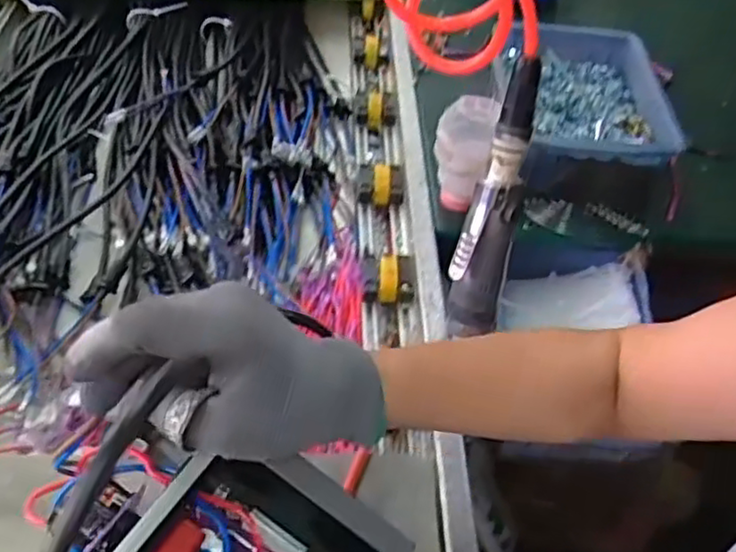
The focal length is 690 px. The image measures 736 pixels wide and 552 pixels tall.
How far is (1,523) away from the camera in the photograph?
0.48 meters

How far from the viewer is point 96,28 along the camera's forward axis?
3.297ft

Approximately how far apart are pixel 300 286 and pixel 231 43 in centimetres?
49.4

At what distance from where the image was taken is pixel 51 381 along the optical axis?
0.64m

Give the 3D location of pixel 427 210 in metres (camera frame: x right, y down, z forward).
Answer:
(0.062, -0.067, 0.714)

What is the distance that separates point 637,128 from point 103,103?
683 mm

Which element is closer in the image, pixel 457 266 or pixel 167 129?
pixel 457 266

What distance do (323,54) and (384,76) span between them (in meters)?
0.17

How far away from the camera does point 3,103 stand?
34.15 inches

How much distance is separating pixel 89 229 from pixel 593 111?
0.58 meters

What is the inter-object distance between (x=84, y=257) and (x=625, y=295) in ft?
1.92

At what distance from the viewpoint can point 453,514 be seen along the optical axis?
500mm

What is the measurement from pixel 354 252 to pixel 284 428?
43.6cm

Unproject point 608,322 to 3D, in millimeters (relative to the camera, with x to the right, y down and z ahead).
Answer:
(245, 47, 694)

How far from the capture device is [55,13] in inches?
39.62

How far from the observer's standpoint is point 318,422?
339 millimetres

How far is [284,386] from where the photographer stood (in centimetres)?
32.7

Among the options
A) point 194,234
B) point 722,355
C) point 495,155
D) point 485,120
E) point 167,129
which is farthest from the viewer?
point 167,129

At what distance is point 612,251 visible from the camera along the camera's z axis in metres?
0.73

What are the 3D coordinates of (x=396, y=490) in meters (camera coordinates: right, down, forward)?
(0.022, 0.161, 0.511)

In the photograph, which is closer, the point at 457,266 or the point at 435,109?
the point at 457,266

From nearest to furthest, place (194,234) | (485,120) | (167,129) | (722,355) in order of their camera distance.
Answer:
(722,355) < (485,120) < (194,234) < (167,129)
